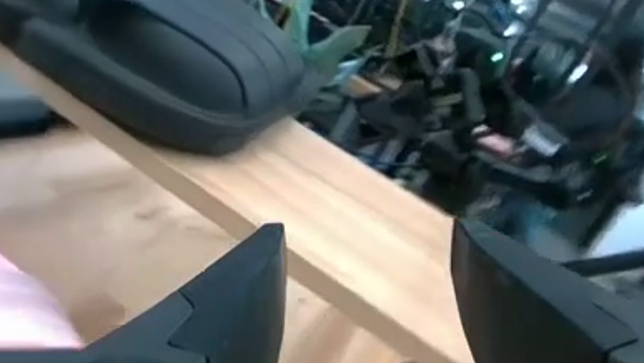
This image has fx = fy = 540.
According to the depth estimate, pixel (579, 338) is 64 millimeters from the camera.
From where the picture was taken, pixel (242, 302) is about 72 millimeters away.
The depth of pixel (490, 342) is 89 millimeters.
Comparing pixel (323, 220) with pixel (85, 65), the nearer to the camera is pixel (85, 65).
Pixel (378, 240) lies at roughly 290 millimeters from the camera.
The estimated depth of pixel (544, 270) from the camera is 81 millimeters.
